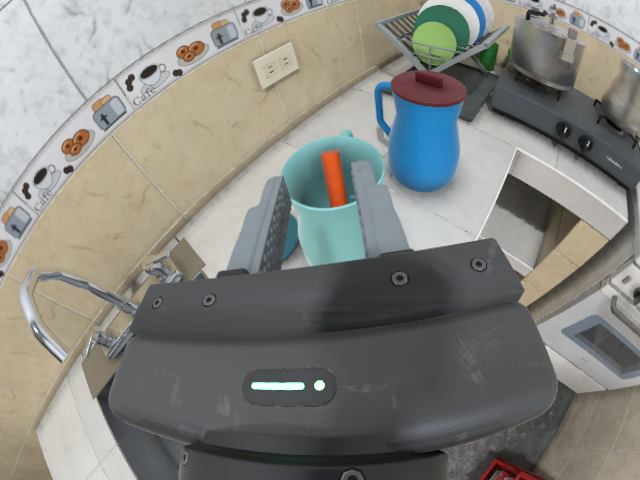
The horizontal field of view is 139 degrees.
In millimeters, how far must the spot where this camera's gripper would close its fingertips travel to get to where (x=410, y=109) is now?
267

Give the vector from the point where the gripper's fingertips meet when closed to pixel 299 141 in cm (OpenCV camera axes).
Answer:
(-4.9, -20.2, 44.8)

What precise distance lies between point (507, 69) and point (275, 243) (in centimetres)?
82.4

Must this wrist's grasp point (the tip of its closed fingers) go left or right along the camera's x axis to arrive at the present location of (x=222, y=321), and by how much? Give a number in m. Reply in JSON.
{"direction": "left", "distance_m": 0.024}

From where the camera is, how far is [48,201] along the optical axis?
269 mm

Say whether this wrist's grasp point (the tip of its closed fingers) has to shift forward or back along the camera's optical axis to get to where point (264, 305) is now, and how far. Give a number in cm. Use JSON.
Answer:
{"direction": "back", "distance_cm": 8.7}

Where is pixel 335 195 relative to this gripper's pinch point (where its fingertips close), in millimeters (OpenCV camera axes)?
(19, -22, 172)

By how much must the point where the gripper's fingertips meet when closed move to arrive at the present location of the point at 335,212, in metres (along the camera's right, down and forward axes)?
(0.015, 0.007, 0.099)

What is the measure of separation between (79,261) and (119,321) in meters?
0.145

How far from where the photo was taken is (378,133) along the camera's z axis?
1.834ft

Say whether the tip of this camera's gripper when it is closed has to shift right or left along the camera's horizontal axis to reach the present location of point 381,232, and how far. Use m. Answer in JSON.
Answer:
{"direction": "right", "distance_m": 0.022}

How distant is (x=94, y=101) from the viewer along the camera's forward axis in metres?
0.264

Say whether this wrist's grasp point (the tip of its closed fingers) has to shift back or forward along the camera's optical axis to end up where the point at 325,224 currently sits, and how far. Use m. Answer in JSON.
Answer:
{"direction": "forward", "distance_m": 0.123}

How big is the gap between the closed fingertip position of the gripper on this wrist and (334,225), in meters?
0.125

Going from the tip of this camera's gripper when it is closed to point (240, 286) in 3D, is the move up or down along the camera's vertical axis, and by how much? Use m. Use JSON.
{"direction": "down", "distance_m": 0.045}

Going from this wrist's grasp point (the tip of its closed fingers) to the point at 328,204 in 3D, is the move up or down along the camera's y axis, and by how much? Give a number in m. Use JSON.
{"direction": "up", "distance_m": 0.024}

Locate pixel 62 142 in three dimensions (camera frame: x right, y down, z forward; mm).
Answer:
(-404, -153, 251)

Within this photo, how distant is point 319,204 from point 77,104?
17.09 inches

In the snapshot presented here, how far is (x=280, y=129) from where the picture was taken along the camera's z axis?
60.4cm

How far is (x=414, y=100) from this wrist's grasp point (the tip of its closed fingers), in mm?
256
